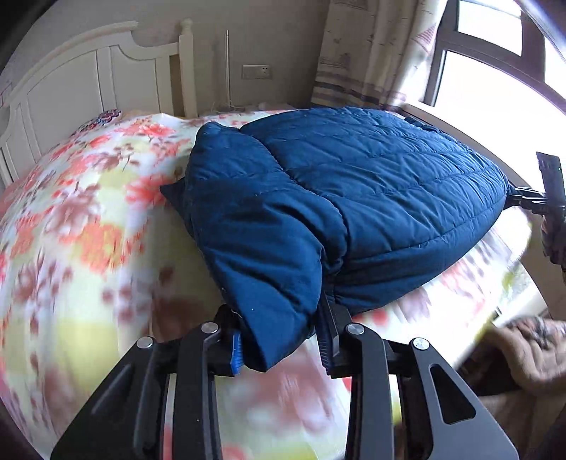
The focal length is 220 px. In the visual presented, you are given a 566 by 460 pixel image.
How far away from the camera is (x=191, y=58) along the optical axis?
714 mm

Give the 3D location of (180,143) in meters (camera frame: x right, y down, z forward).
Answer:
(-0.184, -0.159, 0.331)

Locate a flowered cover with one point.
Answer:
(88, 212)

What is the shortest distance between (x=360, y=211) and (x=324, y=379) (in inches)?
4.31

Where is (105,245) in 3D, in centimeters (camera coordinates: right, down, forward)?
(-16.4, 1.0, 15.2)

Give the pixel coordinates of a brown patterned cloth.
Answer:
(524,354)

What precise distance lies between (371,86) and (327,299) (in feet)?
3.075

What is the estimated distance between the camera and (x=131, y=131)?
0.306 metres

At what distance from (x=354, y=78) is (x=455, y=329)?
1.037 meters

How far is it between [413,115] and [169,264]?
0.851m

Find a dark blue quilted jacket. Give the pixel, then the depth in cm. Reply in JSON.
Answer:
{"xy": [371, 184], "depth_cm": 13.3}

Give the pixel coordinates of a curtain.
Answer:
[371, 53]

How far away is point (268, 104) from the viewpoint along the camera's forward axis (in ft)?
3.376

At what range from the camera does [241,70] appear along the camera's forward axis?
2.900ft

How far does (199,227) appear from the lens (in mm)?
113

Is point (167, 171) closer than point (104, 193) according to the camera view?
No

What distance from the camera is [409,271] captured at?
0.426 ft

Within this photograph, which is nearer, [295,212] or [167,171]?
[295,212]

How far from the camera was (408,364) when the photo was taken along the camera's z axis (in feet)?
0.197

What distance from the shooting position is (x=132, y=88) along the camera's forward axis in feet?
2.212

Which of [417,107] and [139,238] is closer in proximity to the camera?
[139,238]
